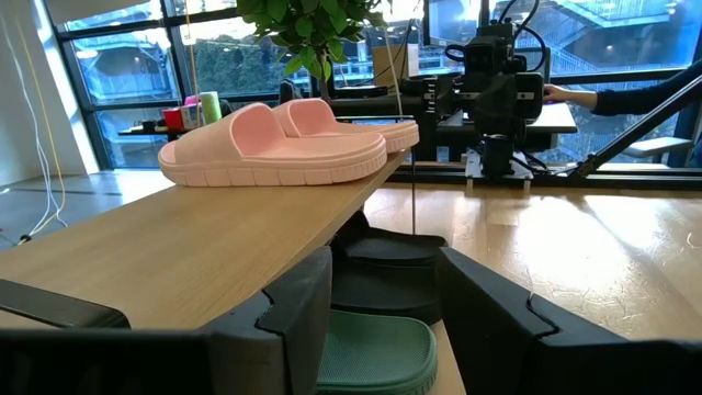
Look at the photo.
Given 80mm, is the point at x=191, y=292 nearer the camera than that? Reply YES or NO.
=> NO
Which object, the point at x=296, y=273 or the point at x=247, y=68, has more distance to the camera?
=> The point at x=247, y=68
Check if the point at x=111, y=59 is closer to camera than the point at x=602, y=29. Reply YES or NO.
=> NO
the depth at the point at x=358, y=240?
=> About 483mm
